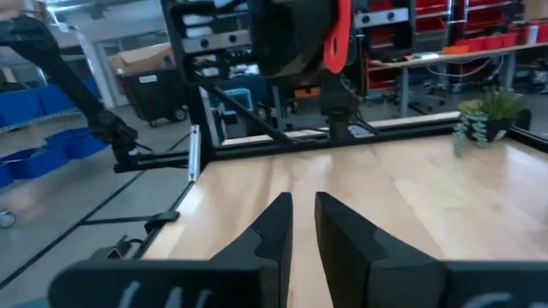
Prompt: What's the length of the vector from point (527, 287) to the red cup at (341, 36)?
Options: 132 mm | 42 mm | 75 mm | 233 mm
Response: 132 mm

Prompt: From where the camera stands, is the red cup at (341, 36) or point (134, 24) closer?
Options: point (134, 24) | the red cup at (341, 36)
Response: the red cup at (341, 36)

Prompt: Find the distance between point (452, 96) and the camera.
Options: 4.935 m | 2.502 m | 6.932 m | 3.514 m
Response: 3.514 m

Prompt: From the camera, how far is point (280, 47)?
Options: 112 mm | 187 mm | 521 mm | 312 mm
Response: 187 mm

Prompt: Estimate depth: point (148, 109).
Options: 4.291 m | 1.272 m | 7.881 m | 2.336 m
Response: 4.291 m

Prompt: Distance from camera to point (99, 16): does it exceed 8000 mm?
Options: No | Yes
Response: No

